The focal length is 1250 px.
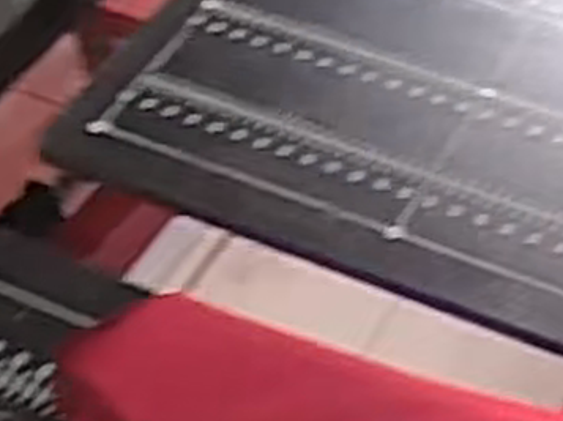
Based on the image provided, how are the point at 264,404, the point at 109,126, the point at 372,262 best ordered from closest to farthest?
the point at 264,404 → the point at 372,262 → the point at 109,126

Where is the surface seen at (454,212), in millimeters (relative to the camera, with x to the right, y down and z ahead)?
(125, 1, 896)

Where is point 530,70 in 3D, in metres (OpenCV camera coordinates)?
(0.199, -0.113, 0.995)

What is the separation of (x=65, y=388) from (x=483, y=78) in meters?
0.411

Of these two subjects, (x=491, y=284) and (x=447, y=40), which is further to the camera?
(x=447, y=40)

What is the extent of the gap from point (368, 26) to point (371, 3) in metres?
0.034

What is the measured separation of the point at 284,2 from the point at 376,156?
0.219 metres

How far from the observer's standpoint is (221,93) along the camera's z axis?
1.024 meters

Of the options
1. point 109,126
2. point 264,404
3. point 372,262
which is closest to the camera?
point 264,404

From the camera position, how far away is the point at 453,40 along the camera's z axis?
102.0 centimetres

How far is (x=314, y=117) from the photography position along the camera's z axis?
0.986 meters

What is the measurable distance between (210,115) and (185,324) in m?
0.232

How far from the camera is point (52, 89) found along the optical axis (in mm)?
2260

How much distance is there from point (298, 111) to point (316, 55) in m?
0.066

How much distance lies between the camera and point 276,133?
0.976 meters

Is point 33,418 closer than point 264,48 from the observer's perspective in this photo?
Yes

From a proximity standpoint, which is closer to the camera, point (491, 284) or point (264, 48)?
point (491, 284)

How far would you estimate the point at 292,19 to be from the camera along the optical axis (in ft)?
3.527

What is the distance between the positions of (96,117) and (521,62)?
1.109 feet

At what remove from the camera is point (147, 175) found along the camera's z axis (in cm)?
96.2

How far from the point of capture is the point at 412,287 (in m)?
0.865

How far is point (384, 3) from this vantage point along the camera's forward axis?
1.073 meters

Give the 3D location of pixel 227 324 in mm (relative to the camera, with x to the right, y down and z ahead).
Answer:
(-35, 74, 825)
